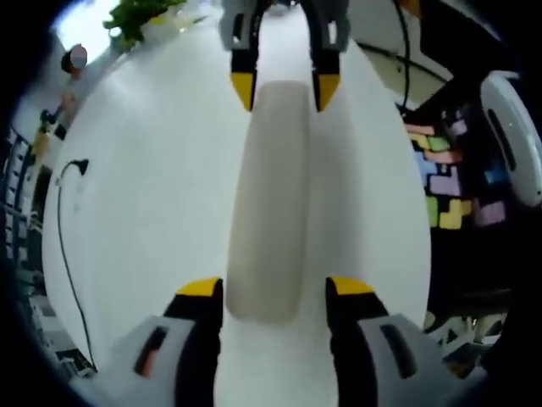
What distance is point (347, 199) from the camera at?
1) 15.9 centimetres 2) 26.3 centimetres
1

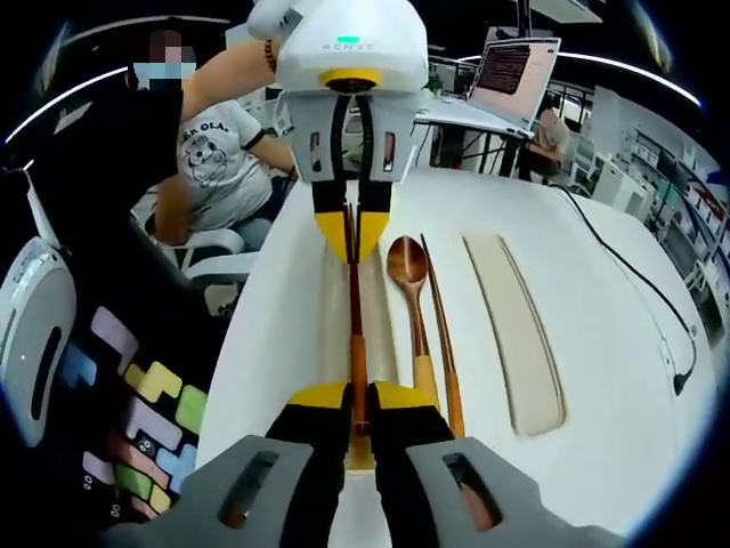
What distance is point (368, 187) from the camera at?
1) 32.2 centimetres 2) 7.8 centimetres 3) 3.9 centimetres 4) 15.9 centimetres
4

